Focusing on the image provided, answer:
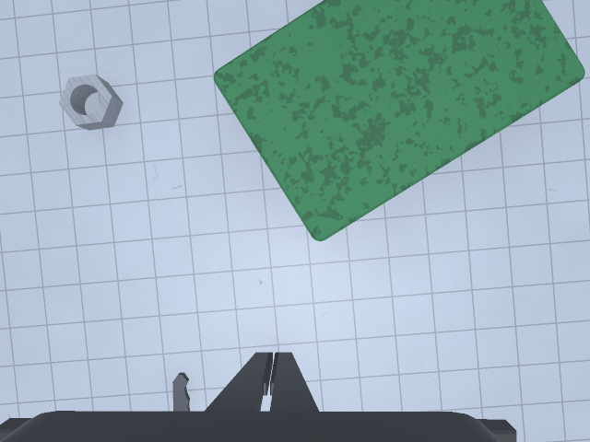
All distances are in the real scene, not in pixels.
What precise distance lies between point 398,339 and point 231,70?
0.415ft

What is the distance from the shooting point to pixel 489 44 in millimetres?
134

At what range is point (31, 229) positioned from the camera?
0.553 ft

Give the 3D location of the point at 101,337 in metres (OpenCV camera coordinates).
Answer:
(-0.084, 0.051, 0.168)

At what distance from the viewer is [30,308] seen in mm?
169

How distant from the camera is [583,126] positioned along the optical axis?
15.9 cm

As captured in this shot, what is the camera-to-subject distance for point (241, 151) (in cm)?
16.4

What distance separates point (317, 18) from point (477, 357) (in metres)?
0.15

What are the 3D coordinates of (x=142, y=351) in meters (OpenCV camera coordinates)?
(-0.067, 0.057, 0.168)

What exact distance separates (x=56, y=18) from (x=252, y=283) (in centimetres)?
14.2

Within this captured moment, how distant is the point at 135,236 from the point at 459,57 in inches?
5.71

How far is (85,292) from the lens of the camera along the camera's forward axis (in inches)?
6.62

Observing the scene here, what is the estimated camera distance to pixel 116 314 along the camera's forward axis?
0.551ft

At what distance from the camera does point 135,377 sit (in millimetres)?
168

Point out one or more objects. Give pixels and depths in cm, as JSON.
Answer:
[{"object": "sponge", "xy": [389, 94], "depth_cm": 13.5}, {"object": "key", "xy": [181, 393], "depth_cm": 16.5}, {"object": "nut", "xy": [78, 99], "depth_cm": 16.2}]
